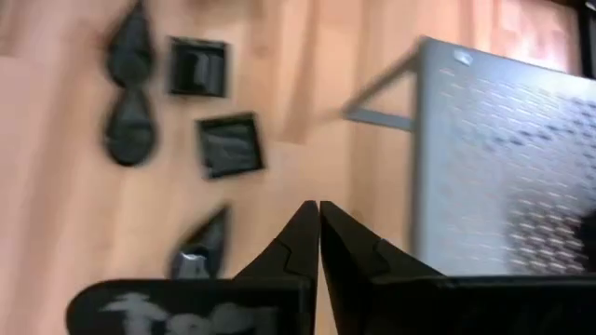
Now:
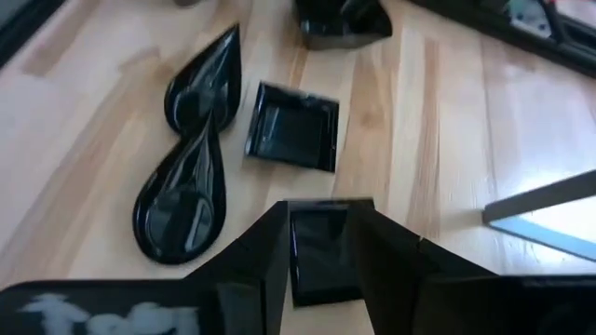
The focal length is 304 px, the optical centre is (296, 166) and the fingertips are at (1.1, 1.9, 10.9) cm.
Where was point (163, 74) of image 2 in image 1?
[96, 39]
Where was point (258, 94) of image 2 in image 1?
[169, 45]
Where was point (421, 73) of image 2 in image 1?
[305, 3]
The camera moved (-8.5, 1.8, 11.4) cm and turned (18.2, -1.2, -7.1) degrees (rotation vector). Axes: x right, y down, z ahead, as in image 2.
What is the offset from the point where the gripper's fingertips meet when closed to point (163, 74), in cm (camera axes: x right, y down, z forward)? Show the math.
Same point in image 1: (96, 39)
Lens distortion: small
Corrected for the turn = (96, 39) rotated by (-18.2, 1.2, 7.1) degrees = (131, 122)
Parallax in y = 122 - 74 = 48 px
Pixels from centre = 122 - 166 = -44 px
Depth = (focal length * move down - pixels from centre * move ahead) / parallax = (304 * 1.8 - (-44) * 11.4) / 48 = (547.2 - (-501.6)) / 48 = 1048.8 / 48 = 21.8 cm
Right of the camera = (x - centre x) * depth / focal length = (163 - 296) * 21.8 / 304 = -9.5 cm
Down from the camera = (y - centre y) * depth / focal length = (74 - 166) * 21.8 / 304 = -6.6 cm
From the fingertips = (right, down, depth) - fingertips = (-9.5, -6.6, 21.8) - (1.1, 1.9, 10.9) = (-10.6, -8.5, 10.9) cm
Would closing now pinch that exact spot? no
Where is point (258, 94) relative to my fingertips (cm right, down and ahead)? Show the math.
Same point in image 1: (169, 45)
Lens distortion: small
Corrected for the turn = (169, 45) rotated by (-18.2, 1.2, 7.1) degrees = (195, 135)
Parallax in x = 195 - 258 = -63 px
Pixels from centre = 195 - 296 = -101 px
Depth = (focal length * move right - pixels from centre * move ahead) / parallax = (304 * (-8.5) - (-101) * 11.4) / (-63) = (-2584 - (-1151.4)) / (-63) = -1432.6 / (-63) = 22.7 cm
Right of the camera = (x - centre x) * depth / focal length = (258 - 296) * 22.7 / 304 = -2.8 cm
Down from the camera = (y - centre y) * depth / focal length = (94 - 166) * 22.7 / 304 = -5.4 cm
From the fingertips = (right, down, depth) - fingertips = (-2.8, -5.4, 22.7) - (1.1, 1.9, 10.9) = (-3.9, -7.3, 11.8) cm
Would closing now pinch that exact spot? no
